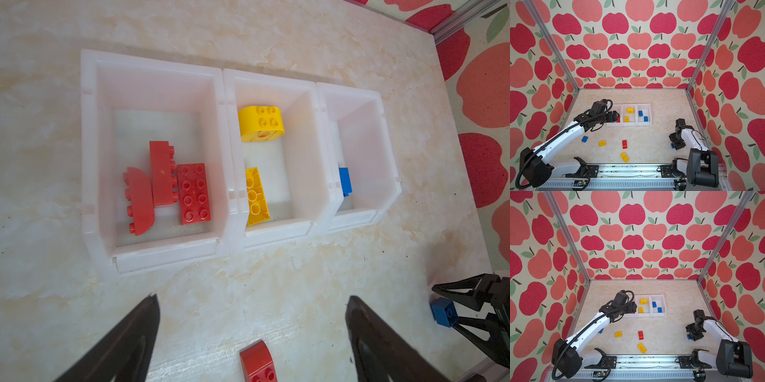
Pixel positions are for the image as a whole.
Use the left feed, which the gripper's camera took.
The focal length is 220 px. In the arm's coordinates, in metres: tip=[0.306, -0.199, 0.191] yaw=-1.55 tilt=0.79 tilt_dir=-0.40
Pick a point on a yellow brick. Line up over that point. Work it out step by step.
Yellow brick: at (255, 195)
Where the gripper would land: (190, 264)
Error right in the picture ~ 0.072 m
Error up in the picture ~ 0.076 m
Picture right, in the arm's axes = (cos(yaw), sin(yaw)) = (cos(-1.55), sin(-1.55)) = (0.021, -1.000)
Picture up, in the arm's axes = (-sin(yaw), cos(yaw)) = (1.000, 0.021)
Move = error right * picture right + error up * picture up = 0.072 * (0.021, -1.000) + 0.076 * (1.000, 0.021) = (0.078, -0.070) m
Target = tip + move = (0.306, -0.199) + (0.078, -0.070) = (0.384, -0.269) m
Length of the move = sqrt(0.078**2 + (-0.070)**2) = 0.105 m
Lined up to begin with (within 0.02 m)? 0.105 >= 0.02, so no
